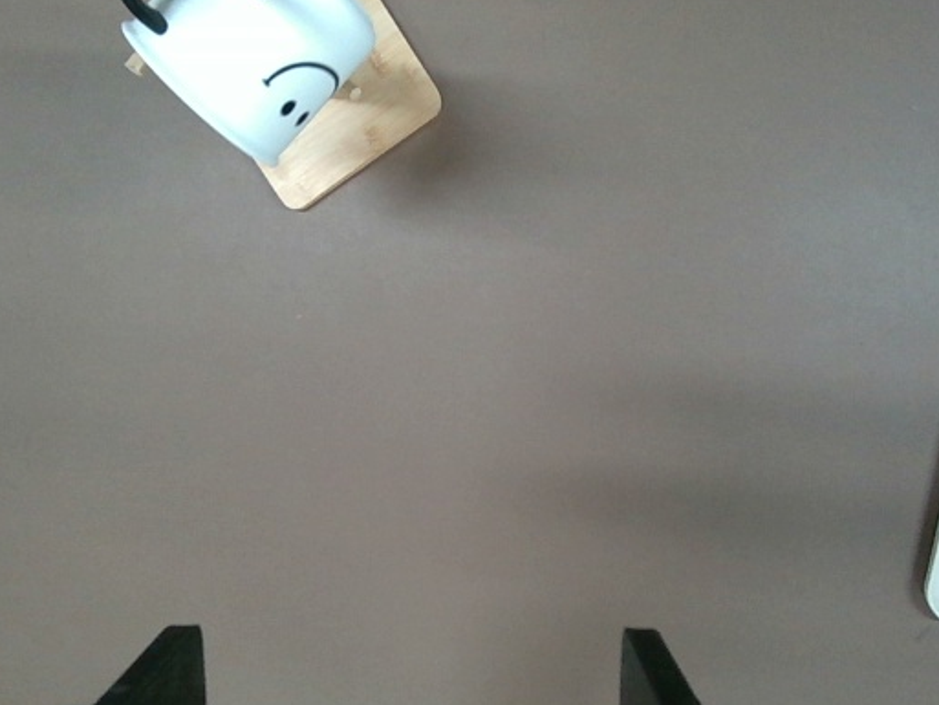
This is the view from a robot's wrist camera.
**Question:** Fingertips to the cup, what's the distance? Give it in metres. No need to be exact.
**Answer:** 0.27 m

